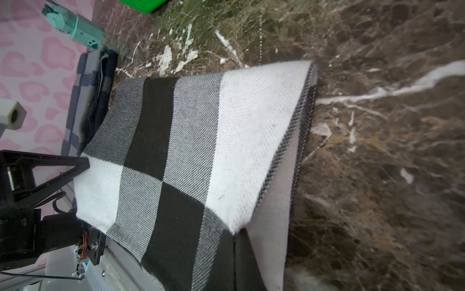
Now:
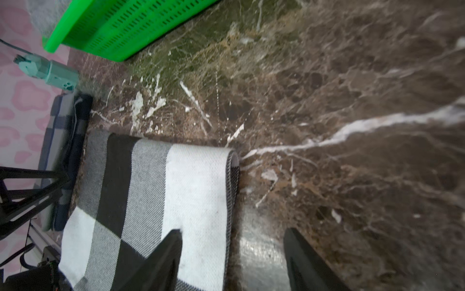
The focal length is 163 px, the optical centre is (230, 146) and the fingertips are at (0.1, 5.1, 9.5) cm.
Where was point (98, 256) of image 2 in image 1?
[132, 201]
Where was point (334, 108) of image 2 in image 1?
[422, 48]
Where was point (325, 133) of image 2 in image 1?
[403, 79]
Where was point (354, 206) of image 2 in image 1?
[436, 165]
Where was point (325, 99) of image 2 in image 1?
[409, 37]
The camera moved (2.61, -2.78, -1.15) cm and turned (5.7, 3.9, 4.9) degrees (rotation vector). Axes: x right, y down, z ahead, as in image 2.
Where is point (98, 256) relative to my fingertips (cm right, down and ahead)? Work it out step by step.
In image 1: (132, 201)
Lens distortion: small, but non-square pixels can throw off triangulation
Depth by eye ≈ 22.8 cm
Right of the camera ≈ -18.5 cm
Down from the camera ≈ 14.4 cm
From the fingertips = (right, down, depth) − fingertips = (-18.5, 14.4, 22.8) − (0.1, 5.1, 9.5) = (-18.6, 9.3, 13.3) cm
Would closing now pinch that exact spot? no
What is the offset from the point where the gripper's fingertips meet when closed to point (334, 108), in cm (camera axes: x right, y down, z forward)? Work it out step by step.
In image 1: (422, 48)
Lens distortion: small
With the camera's turn undone = (422, 48) rotated by (-5.7, -3.9, -4.9) degrees = (381, 61)
Shift in x = 381 − 334 = 47 px
Pixels from centre = 381 − 230 = 151 px
Depth = (focal length × move right − pixels from centre × move ahead) / shift = (163 × 2.61 − 151 × (-1.15)) / 47 = (425.43 − (-173.65)) / 47 = 599.08 / 47 = 12.7 cm
Right of the camera ≈ 8.1 cm
Down from the camera ≈ -2.7 cm
From the fingertips = (right, down, depth) − fingertips = (8.1, -2.7, 12.7) − (0.1, 5.1, 9.5) = (8.0, -7.8, 3.2) cm
Would closing now pinch that exact spot? no
